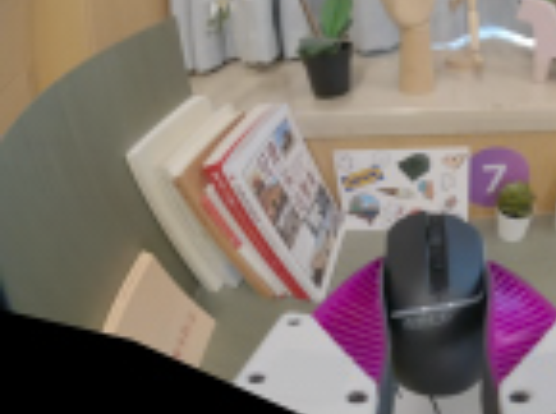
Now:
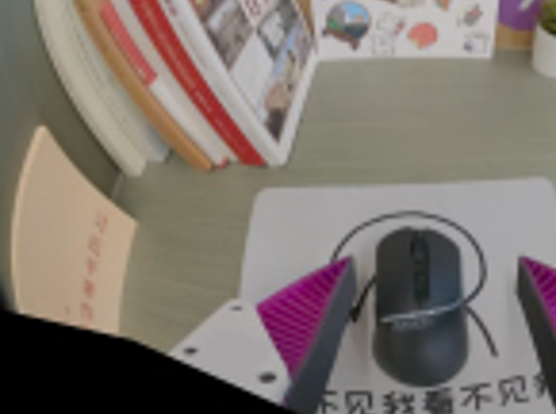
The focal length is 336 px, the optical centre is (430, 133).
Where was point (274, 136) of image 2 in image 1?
[317, 284]
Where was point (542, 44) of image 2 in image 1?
[502, 219]
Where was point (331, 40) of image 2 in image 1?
[354, 217]
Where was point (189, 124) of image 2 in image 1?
[262, 272]
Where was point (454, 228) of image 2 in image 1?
hidden
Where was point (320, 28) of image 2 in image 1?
[346, 209]
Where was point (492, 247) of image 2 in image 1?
hidden
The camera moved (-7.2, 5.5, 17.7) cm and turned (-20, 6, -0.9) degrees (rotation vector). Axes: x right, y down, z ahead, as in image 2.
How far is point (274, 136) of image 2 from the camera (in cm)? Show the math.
Same point in image 1: (317, 284)
Lens distortion: too large to triangulate
Estimated depth ≈ 26.6 cm
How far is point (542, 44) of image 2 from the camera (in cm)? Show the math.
Same point in image 1: (502, 219)
Lens distortion: too large to triangulate
Estimated depth ≈ 35.6 cm
